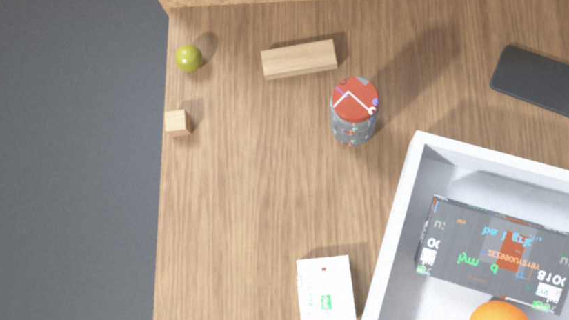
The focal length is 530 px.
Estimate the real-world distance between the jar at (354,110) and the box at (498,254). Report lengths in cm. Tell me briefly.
My estimate is 25.5 cm.
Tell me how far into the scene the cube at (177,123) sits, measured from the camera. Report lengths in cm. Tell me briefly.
Looks like 79.7 cm.
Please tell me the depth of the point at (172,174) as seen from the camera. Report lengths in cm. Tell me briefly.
81.2 cm or so.
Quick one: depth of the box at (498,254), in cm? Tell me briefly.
About 67.3 cm.
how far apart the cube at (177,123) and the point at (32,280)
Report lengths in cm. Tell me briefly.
About 120.9 cm apart.
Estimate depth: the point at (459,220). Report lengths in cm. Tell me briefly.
67.7 cm from the camera.
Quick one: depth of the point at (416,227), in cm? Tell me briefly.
75.8 cm or so.
